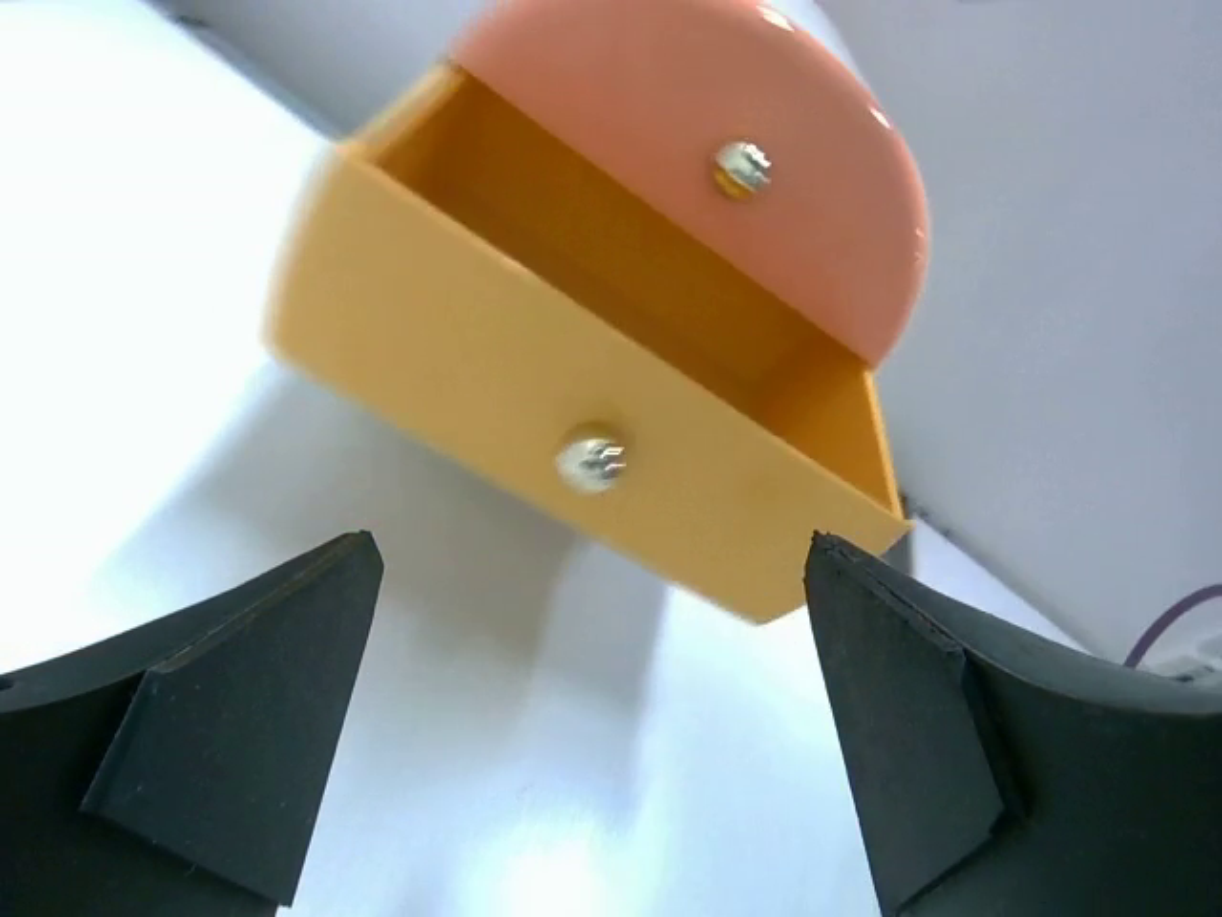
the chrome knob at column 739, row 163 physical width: 21 millimetres
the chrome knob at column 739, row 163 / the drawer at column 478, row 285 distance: 117 millimetres
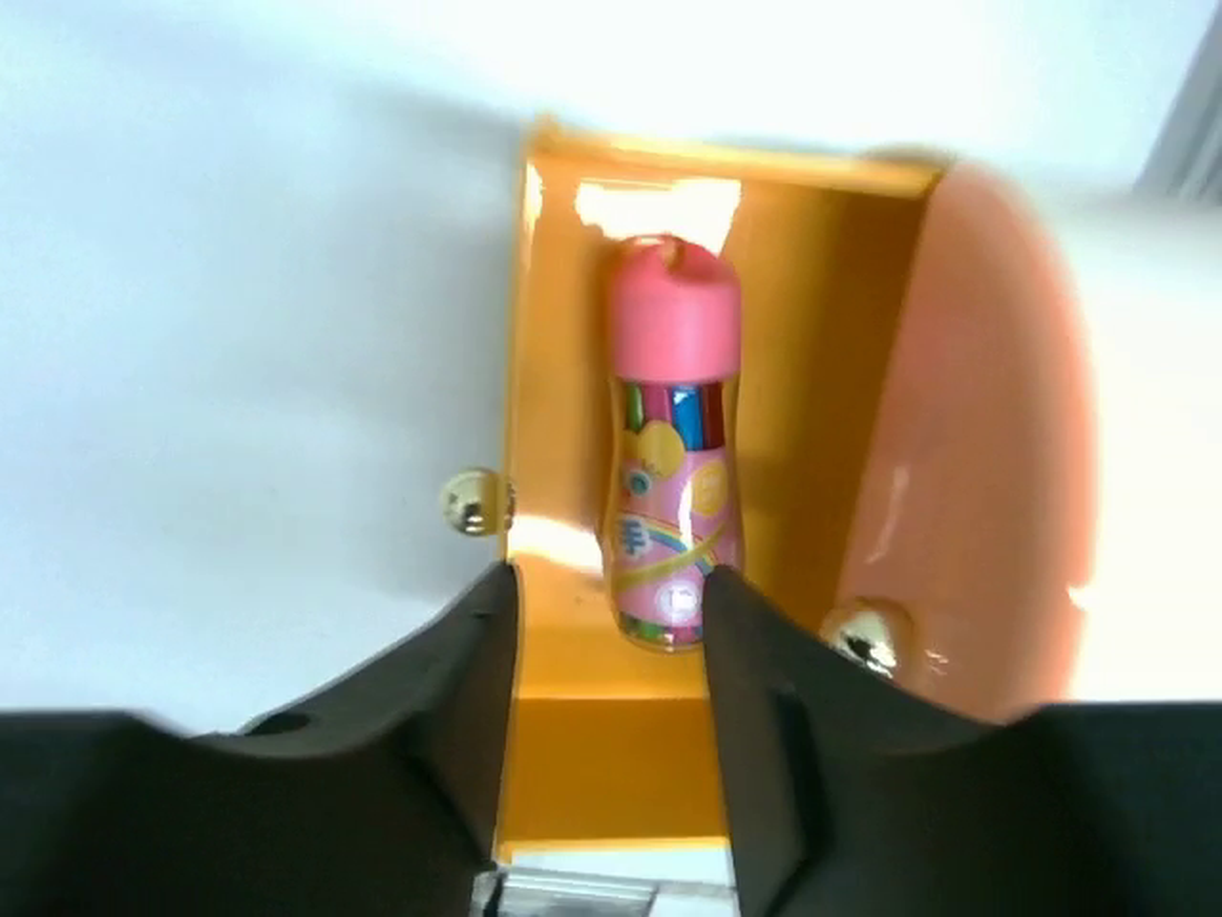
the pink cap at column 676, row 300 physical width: 40 millimetres
